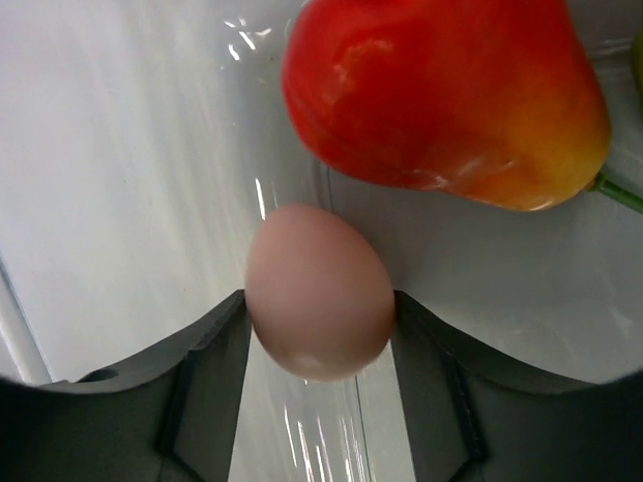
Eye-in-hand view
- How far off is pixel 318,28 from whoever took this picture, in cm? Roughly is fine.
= 7
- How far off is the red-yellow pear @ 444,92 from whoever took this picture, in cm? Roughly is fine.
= 7
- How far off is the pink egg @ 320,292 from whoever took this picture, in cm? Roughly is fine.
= 12
